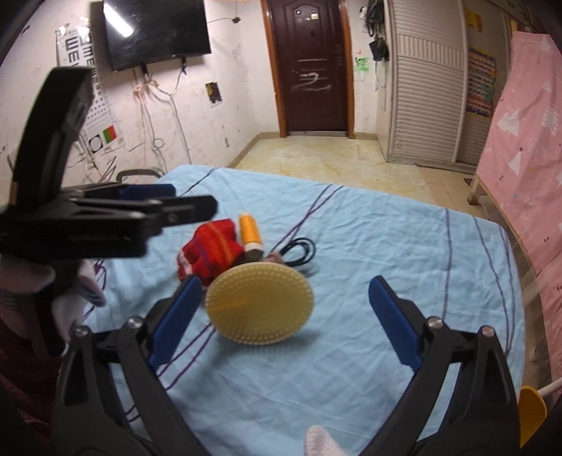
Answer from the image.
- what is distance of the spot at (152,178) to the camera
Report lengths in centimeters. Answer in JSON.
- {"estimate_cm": 105.7}
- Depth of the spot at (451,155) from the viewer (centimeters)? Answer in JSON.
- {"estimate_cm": 158.8}
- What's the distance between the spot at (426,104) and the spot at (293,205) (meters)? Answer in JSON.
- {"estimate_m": 1.920}
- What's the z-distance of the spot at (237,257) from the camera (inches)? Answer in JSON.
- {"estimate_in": 7.5}
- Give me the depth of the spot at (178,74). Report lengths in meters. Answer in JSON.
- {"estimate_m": 1.091}
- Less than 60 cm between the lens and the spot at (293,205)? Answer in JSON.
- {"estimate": true}
